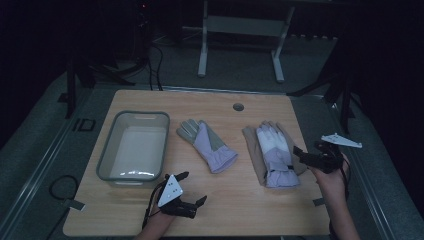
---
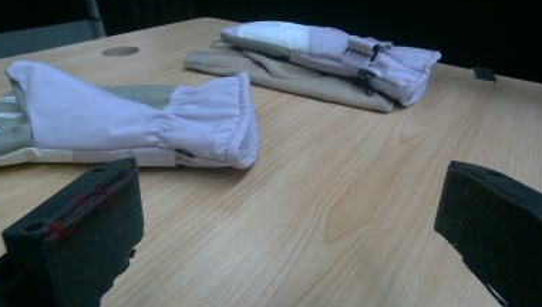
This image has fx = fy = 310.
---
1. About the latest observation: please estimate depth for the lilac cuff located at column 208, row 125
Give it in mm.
200
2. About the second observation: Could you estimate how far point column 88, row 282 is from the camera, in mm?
64
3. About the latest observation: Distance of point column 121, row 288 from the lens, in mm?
136
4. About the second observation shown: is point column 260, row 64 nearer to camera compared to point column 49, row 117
No.
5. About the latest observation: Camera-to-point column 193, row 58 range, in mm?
365
